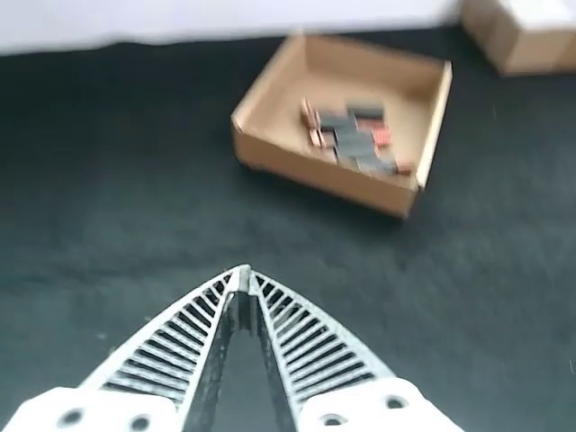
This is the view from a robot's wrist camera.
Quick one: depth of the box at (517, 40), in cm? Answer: 44.0 centimetres
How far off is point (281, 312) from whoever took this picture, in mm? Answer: 107 millimetres
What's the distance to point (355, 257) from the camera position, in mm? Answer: 297 millimetres
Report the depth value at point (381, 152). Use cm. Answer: 35.9 centimetres
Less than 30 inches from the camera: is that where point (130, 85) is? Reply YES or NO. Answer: YES
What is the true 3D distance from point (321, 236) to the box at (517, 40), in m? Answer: 0.329 metres
